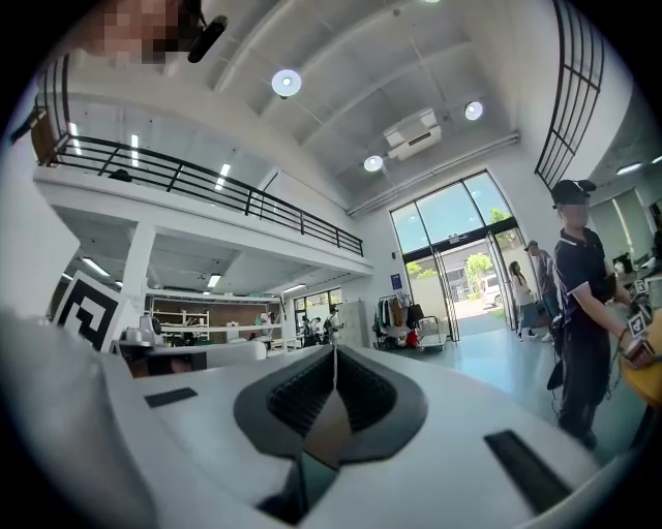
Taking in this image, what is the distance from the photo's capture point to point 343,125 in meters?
3.476

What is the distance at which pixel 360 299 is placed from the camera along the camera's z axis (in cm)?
525.5

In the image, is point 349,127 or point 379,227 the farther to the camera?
point 379,227

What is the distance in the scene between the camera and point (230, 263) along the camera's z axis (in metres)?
2.991

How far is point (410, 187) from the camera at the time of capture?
4497 mm

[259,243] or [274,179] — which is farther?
[274,179]

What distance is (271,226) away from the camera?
8.382 feet

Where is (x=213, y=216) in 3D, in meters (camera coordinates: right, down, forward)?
(-1.746, -0.768, 1.842)

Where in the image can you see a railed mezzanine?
(196, 181)

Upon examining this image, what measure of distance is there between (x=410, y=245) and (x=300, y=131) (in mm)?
4855

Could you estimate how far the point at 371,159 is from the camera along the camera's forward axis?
361.7 centimetres

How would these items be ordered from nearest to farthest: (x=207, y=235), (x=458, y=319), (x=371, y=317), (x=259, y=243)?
(x=207, y=235)
(x=259, y=243)
(x=458, y=319)
(x=371, y=317)

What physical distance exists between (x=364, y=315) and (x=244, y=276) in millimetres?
3904

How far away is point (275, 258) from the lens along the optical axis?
11.403 feet

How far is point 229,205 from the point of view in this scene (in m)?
2.449

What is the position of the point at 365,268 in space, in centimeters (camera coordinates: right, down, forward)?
(96.1, -5.1, 483.8)

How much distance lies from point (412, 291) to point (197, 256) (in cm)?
562.3

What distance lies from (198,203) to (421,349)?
5.367 m
